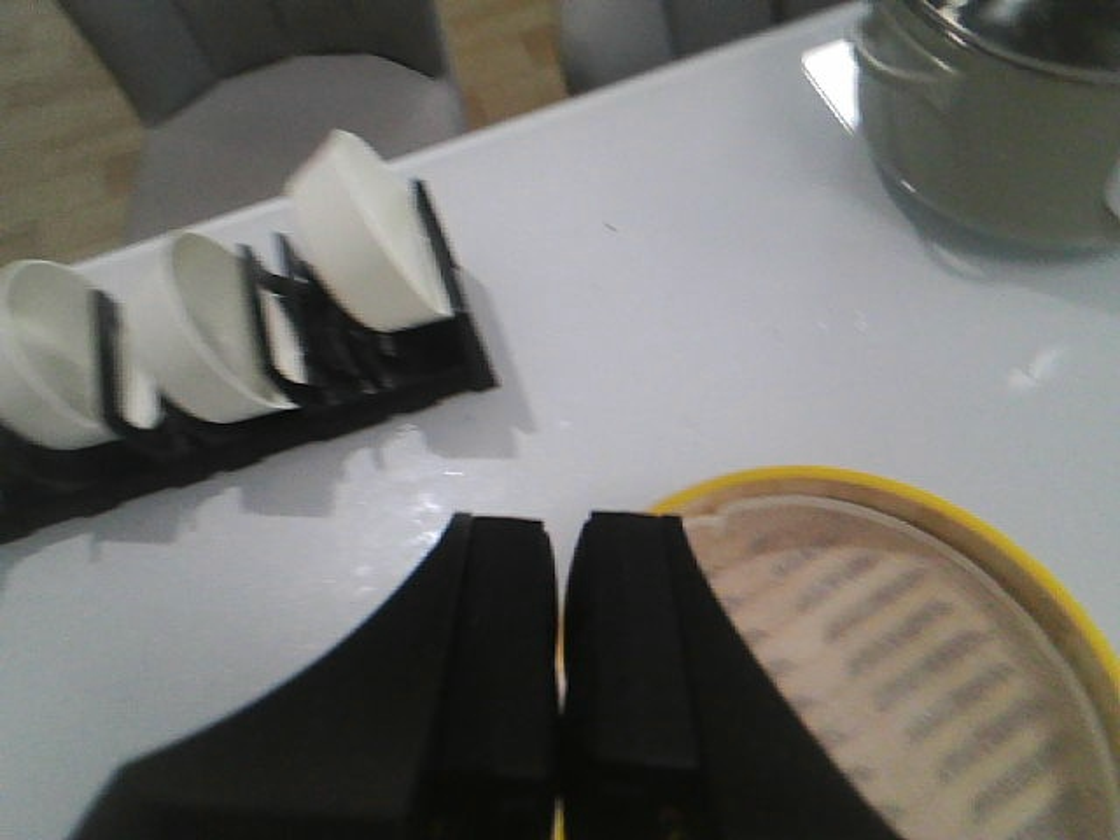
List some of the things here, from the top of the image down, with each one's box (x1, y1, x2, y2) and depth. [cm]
1. gray chair: [58, 0, 464, 240], 123.5 cm
2. gray cooking pot: [852, 0, 1120, 247], 48.7 cm
3. white bowl: [285, 131, 453, 332], 46.0 cm
4. black dish rack: [0, 182, 497, 542], 55.1 cm
5. white bowl: [126, 233, 294, 424], 47.0 cm
6. white bowl: [0, 261, 161, 450], 48.3 cm
7. round tray with yellow rim: [654, 467, 1120, 840], 38.1 cm

